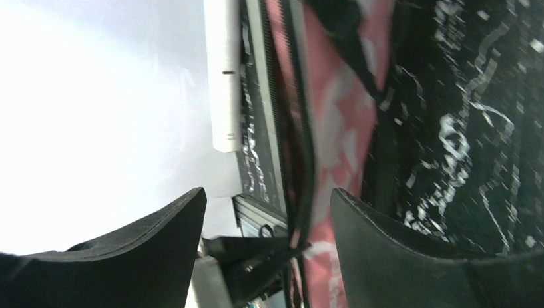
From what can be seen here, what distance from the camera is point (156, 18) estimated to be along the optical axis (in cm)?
66.8

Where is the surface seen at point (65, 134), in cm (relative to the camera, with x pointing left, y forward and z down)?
(43.7, 60.1, -4.1)

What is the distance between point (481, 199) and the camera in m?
0.28

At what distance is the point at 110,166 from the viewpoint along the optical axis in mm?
654

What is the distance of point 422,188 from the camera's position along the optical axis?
12.95 inches

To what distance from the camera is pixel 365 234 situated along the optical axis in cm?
9.4

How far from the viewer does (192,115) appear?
74.2 cm

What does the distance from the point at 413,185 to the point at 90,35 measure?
67.7 centimetres

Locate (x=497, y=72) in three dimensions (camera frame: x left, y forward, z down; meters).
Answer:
(-0.192, 0.243, -0.069)

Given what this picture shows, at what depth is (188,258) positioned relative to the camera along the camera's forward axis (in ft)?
0.39

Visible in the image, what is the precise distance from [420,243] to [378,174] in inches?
12.43

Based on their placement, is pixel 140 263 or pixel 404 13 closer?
pixel 140 263

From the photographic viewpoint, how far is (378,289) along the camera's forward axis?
84 millimetres

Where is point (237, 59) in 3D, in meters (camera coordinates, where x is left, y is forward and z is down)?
(0.071, 0.593, -0.195)

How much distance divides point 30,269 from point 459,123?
1.066 ft

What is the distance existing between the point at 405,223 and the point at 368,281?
11.98 inches

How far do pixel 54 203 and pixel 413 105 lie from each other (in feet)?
2.30

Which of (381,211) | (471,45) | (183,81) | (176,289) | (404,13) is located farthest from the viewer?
(183,81)

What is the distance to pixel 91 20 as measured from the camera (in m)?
0.60

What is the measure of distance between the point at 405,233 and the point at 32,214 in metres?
0.74

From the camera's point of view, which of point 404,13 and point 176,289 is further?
point 404,13

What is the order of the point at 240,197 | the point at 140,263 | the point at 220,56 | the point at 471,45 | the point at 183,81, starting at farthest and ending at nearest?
the point at 240,197, the point at 183,81, the point at 220,56, the point at 471,45, the point at 140,263

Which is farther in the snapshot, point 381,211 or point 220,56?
point 220,56
